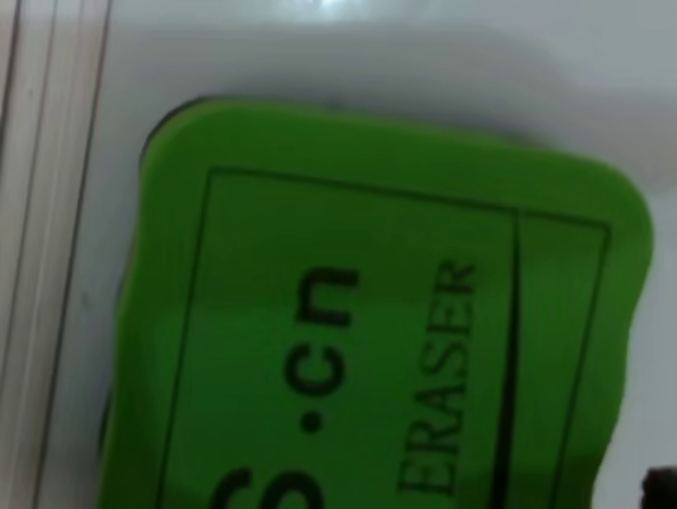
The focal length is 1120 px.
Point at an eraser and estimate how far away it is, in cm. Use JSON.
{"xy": [389, 411], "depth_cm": 12.0}
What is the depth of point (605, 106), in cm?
14.4
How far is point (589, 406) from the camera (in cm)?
12.3
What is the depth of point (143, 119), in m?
0.139
